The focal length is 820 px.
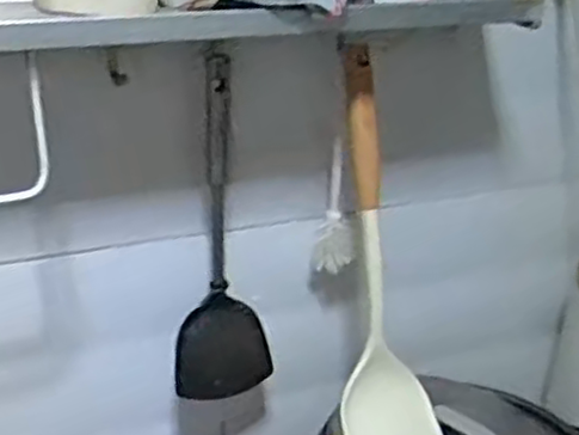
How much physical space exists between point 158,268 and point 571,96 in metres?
0.466

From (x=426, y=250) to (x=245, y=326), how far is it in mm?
465

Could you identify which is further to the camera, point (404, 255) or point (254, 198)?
point (404, 255)

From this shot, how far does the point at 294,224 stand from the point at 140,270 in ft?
0.527

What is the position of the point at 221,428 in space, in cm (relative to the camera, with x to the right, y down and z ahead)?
(-7.3, 22.5, 87.2)

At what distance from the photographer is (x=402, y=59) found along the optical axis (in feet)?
3.359

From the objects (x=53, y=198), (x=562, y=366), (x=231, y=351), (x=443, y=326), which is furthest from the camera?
(x=443, y=326)

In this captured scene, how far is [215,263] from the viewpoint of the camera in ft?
2.472

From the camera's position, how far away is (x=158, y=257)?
2.476ft

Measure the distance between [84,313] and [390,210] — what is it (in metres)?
0.560

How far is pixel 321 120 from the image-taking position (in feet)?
2.498

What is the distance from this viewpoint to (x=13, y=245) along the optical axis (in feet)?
2.268

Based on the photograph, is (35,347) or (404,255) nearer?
(35,347)

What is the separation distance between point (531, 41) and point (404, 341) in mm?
533

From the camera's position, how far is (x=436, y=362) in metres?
1.218

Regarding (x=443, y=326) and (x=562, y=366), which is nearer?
(x=562, y=366)

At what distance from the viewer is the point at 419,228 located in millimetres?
1158

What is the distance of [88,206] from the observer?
2.314ft

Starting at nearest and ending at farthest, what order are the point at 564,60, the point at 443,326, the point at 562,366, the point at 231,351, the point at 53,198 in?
the point at 53,198
the point at 231,351
the point at 564,60
the point at 562,366
the point at 443,326

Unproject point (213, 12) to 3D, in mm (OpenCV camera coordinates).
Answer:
(-54, -144, 573)

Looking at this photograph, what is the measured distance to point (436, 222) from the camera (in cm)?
113.2

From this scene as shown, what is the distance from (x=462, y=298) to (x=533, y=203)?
20.8 centimetres

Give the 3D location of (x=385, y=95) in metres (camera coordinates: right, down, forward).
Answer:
(0.126, -0.162, 1.084)
